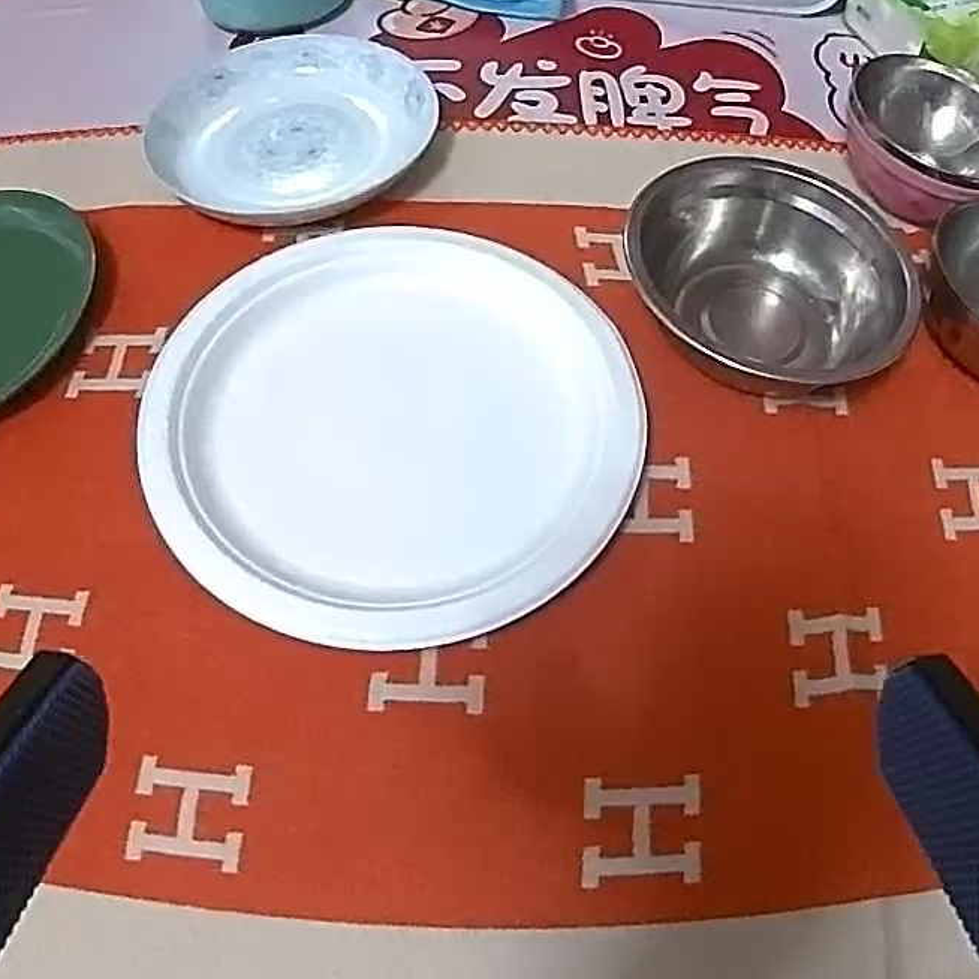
1. If the white plate located at column 389, row 436 and the pink bowl located at column 913, row 193 were moved into a crowded drawer, which would need the larger clear patch, the pink bowl located at column 913, row 193 or the white plate located at column 389, row 436?
the white plate
2. If someone wrote a plus sign in front of their answer for the length of the pink bowl located at column 913, row 193 minus the length of the white plate located at column 389, row 436, did they err?
yes
3. Would you need to add to the pink bowl located at column 913, row 193's x-coordinate to reach the centre's x?
no
